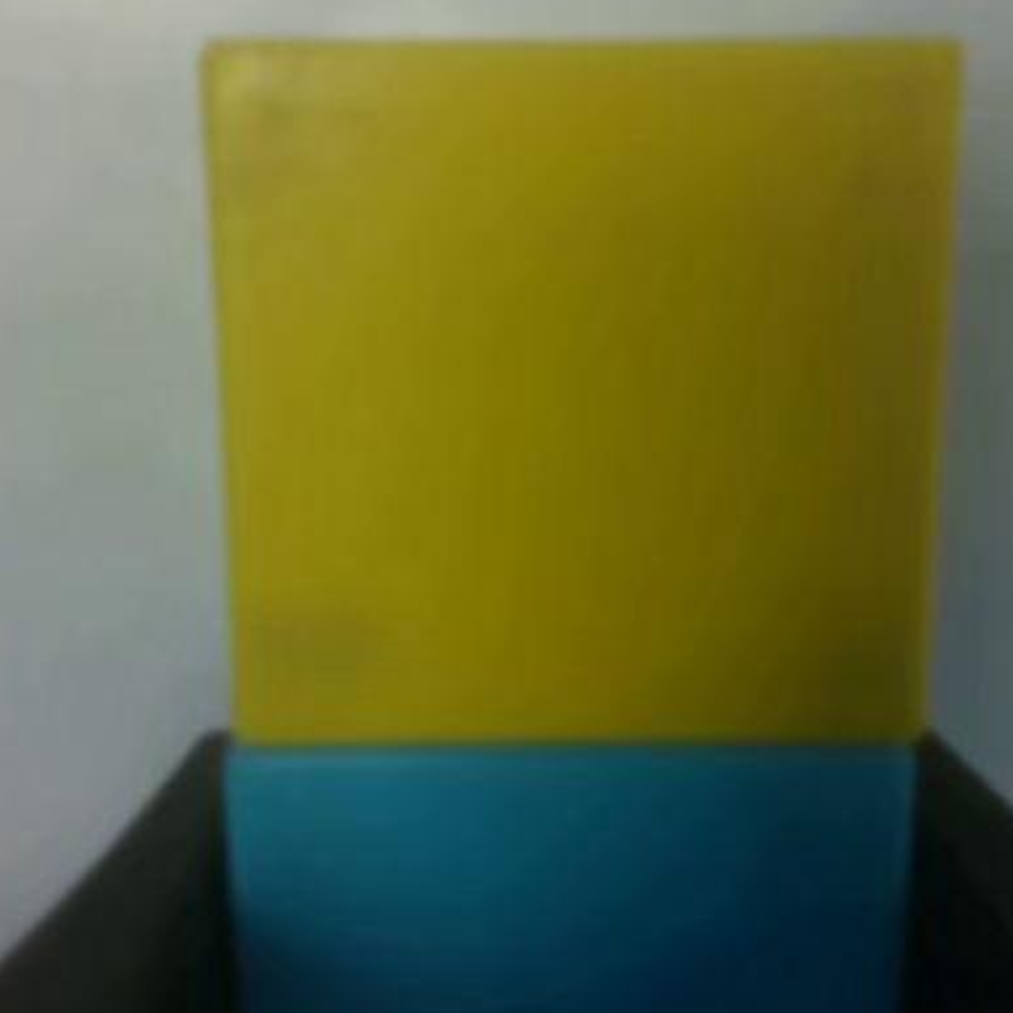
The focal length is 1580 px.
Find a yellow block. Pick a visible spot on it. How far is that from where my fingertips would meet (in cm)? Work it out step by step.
Where the fingertips would meet: pixel (539, 827), depth ≈ 12.0 cm
Yellow block: pixel (584, 315), depth ≈ 9.7 cm
Ahead = object depth − fingertip depth = 9.7 − 12.0 = -2.3 cm
Right of the fingertips ≈ 0.2 cm
Down from the fingertips ≈ -3.7 cm
Total distance = √(ahead² + right² + down²) = √((-2.3)² + 0.2² + (-3.7)²) = 4.4 cm
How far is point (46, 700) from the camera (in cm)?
13.1
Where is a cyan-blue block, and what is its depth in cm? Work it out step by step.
Pixel: (426, 895)
Edges: (233, 894), (906, 894)
Apparent size = 906 − 233 = 673 px
Actual size ≈ 4.3 cm
Distance from the camera = focal length × actual size ÷ apparent size = 1580 × 4.3 ÷ 673 = 10.1 cm
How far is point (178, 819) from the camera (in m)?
0.104
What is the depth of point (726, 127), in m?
0.095
